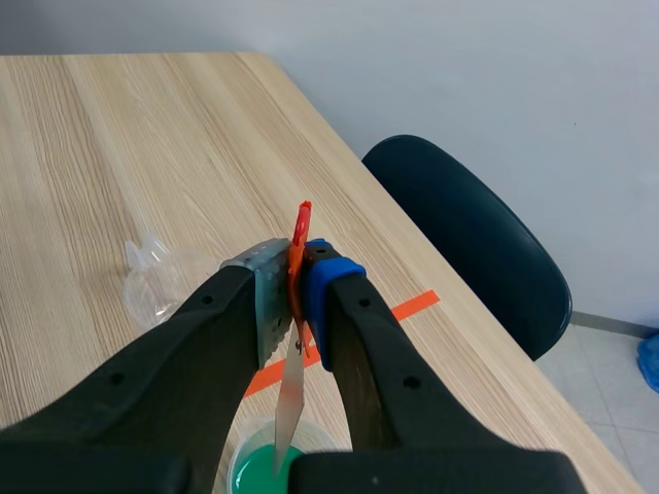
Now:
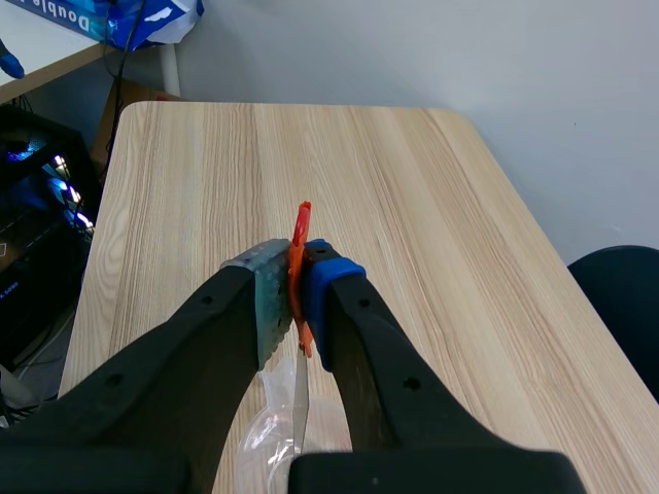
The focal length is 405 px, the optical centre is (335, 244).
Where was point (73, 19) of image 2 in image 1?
out of view
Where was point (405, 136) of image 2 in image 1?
[219, 76]
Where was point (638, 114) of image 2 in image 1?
[394, 44]
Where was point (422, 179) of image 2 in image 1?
[240, 109]
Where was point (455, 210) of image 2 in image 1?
[271, 130]
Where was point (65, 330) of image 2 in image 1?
out of view
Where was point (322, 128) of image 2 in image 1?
[141, 74]
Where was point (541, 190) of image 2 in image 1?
[342, 115]
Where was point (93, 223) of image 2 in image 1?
out of view
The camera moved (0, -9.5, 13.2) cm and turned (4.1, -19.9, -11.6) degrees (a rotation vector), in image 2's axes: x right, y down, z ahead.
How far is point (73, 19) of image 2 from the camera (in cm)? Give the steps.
Same point in image 1: out of view, so can't triangulate
Depth by eye: about 69.0 cm
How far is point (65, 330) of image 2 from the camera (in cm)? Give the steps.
Same point in image 1: out of view, so can't triangulate
Depth by eye: about 114.4 cm
